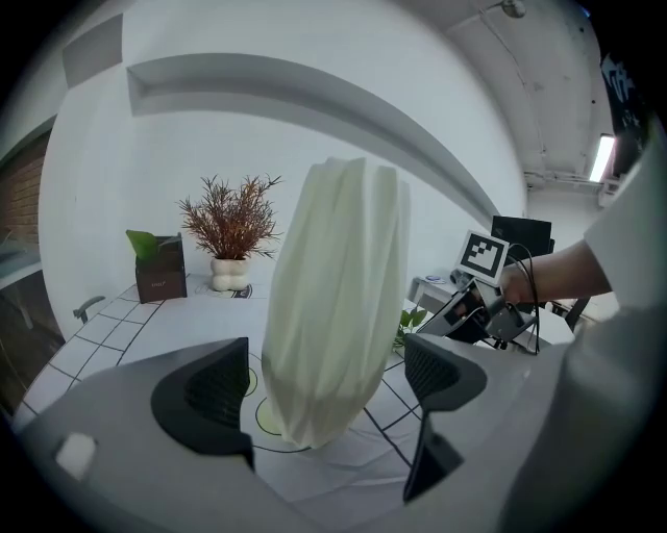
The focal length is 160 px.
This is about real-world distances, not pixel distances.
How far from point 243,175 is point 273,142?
163 mm

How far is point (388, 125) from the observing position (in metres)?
0.55

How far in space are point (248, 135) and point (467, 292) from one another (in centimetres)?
72.9

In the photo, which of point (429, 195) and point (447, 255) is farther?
point (447, 255)

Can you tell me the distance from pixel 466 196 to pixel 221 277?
1.57 metres

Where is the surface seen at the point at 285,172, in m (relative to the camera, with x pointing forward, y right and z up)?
(0.510, -0.169, 0.335)

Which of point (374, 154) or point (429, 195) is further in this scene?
point (429, 195)

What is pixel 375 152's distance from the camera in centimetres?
61.0

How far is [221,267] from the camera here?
0.32 meters

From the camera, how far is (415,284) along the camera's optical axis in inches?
36.88

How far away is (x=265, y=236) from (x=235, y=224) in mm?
89

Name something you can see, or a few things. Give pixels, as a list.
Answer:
- vase (330,301)

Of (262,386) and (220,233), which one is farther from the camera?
(220,233)

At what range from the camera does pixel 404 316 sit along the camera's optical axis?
24.4 cm

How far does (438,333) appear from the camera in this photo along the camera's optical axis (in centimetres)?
19.3

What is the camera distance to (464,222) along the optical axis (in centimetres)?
102.2

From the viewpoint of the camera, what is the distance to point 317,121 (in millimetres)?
487

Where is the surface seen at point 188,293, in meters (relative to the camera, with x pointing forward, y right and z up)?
(0.284, -0.329, -0.066)
